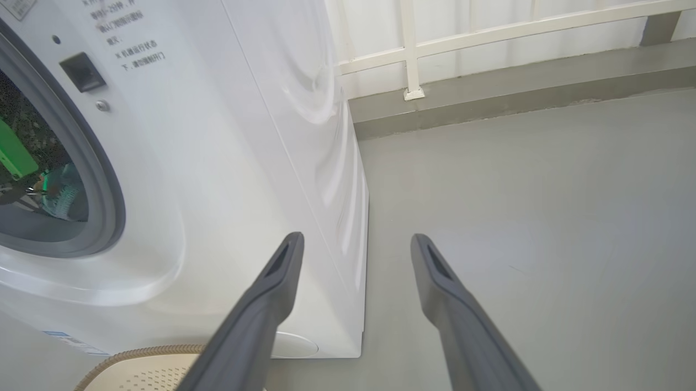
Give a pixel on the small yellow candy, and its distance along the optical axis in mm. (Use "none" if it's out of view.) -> none
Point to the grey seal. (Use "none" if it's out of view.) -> (106, 180)
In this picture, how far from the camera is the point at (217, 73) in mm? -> 159 mm
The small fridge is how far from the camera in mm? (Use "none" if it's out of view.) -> none
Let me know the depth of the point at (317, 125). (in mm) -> 343 mm
